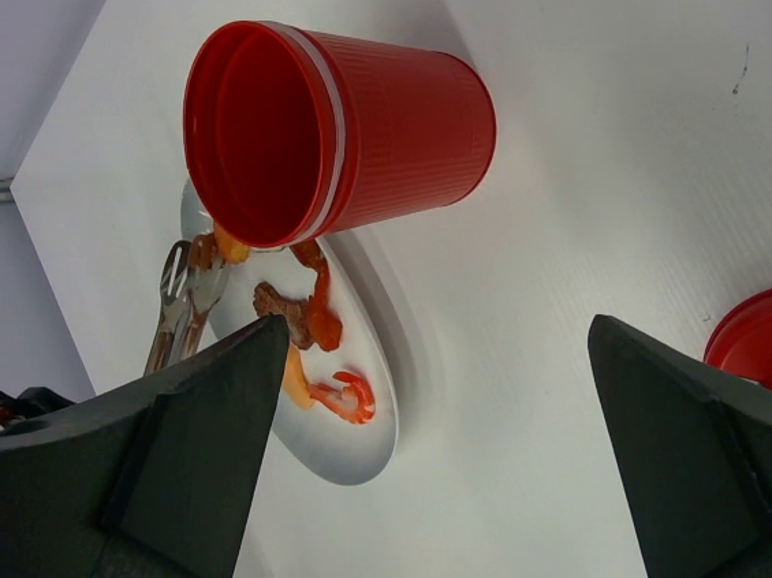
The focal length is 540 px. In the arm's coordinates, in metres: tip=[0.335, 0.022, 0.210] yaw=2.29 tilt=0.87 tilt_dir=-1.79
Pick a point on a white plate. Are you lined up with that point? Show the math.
White plate: pixel (347, 454)
Where the gripper would land if lowered straight down: (633, 232)
Offset right in the image ≈ -0.225 m
Offset up in the image ≈ -0.213 m
Image right, in the arm's axes = (cos(yaw), sin(yaw)) = (cos(2.29), sin(2.29)) = (-0.659, 0.752)
Image up, in the arm's axes = (-sin(yaw), cos(yaw)) = (-0.752, -0.659)
Move = offset right × image right + offset up × image up = -0.225 × (-0.659, 0.752) + (-0.213) × (-0.752, -0.659) = (0.308, -0.029) m
New position = tip + move = (0.335, 0.022) + (0.308, -0.029) = (0.643, -0.007) m
Length of the move = √(0.308² + (-0.029)²) = 0.309 m
Lined up (within 0.02 m)? 0.309 ≥ 0.02, so no
